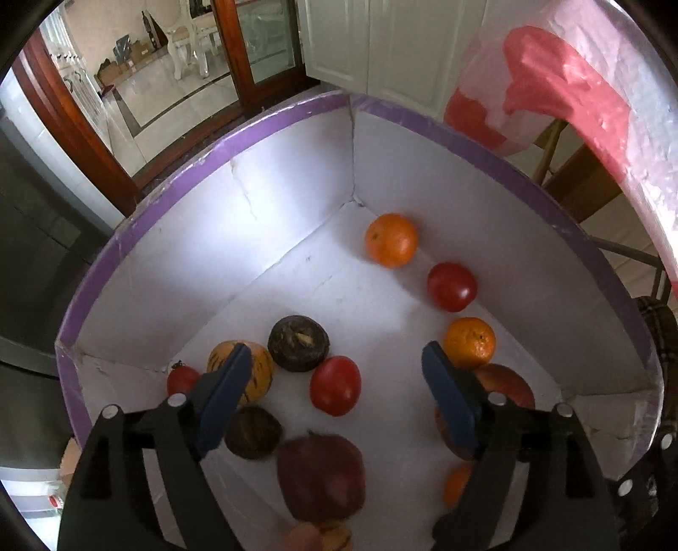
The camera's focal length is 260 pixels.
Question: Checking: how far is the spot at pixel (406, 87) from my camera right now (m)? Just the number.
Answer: 0.694

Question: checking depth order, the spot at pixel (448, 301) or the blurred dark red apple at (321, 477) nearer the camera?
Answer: blurred dark red apple at (321, 477)

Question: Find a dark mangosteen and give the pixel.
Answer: (297, 343)

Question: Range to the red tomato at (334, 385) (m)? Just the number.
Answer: 0.149

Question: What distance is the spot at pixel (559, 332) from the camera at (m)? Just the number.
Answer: 0.129

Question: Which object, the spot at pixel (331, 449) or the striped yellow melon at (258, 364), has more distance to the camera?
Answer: striped yellow melon at (258, 364)

